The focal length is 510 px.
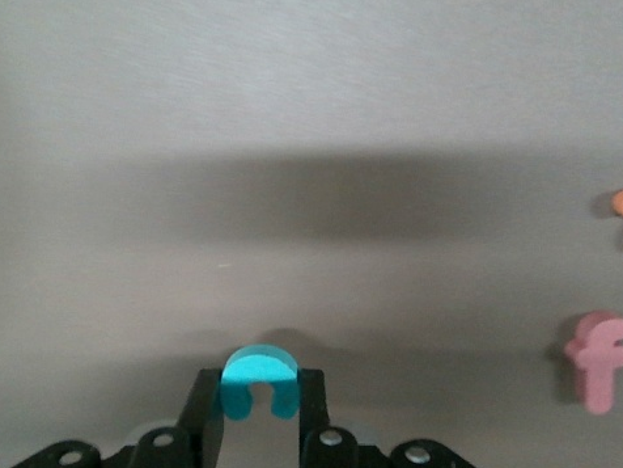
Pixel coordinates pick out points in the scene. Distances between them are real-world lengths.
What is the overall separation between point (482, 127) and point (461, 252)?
41 millimetres

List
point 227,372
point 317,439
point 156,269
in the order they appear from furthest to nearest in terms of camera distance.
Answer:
1. point 156,269
2. point 227,372
3. point 317,439

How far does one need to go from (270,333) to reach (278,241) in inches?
1.29

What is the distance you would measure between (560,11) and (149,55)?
127 mm

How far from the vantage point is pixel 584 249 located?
168 millimetres

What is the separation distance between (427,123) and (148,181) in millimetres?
92

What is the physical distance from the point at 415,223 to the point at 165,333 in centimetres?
9.4

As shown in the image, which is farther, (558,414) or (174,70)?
(558,414)

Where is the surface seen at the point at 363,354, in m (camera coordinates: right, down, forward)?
(0.018, 0.041, 0.178)

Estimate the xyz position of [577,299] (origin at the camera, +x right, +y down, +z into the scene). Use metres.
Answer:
(0.088, 0.021, 0.172)

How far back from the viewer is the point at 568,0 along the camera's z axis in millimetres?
150

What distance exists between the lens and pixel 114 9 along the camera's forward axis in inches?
6.04

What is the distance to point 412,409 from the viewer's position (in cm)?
18.2

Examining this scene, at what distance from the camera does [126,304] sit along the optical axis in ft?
0.58

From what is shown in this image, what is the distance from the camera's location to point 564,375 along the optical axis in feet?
0.58

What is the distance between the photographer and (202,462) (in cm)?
12.9

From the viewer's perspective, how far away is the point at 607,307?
17.2 cm

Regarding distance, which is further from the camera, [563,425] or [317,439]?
[563,425]

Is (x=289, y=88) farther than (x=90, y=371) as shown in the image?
No

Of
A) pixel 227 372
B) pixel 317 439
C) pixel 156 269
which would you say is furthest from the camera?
pixel 156 269

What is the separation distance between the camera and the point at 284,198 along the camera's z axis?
0.17 meters

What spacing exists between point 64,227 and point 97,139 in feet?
0.11

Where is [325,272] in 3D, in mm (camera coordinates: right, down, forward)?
(4, 13, 171)
